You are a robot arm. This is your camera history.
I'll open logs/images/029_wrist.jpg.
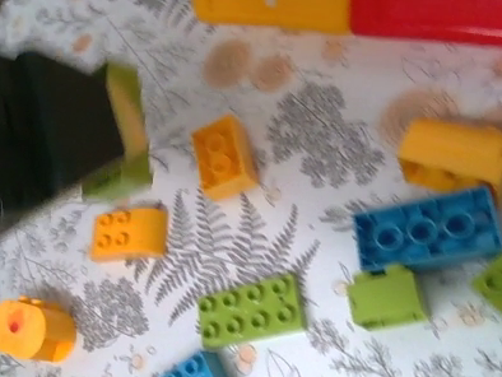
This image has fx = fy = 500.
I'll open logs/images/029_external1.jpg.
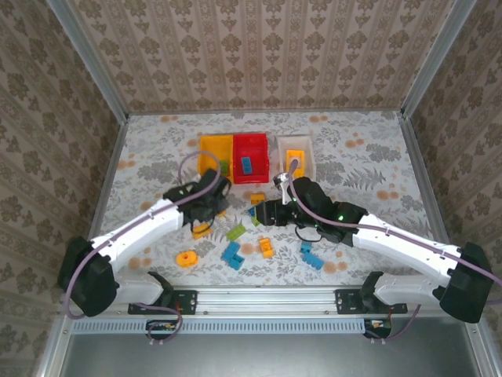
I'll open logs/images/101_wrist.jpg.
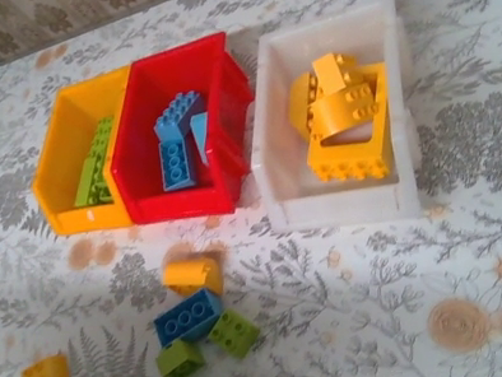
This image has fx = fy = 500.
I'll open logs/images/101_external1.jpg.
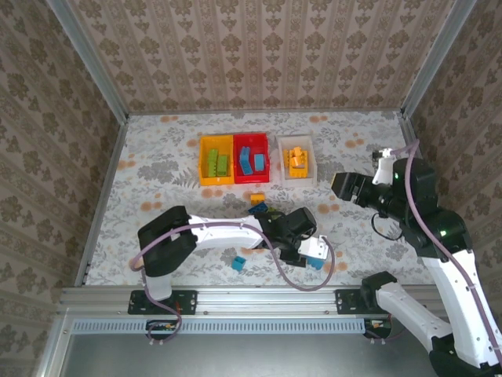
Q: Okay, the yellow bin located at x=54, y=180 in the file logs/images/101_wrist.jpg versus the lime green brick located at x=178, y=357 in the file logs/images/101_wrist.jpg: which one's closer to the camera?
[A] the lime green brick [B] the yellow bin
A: A
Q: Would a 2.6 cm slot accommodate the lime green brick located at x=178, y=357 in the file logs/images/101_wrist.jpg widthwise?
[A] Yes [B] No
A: B
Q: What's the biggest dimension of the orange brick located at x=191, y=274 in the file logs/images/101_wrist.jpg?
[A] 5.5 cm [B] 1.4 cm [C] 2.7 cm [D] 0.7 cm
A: A
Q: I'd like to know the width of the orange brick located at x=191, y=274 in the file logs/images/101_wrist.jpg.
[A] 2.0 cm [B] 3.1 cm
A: B
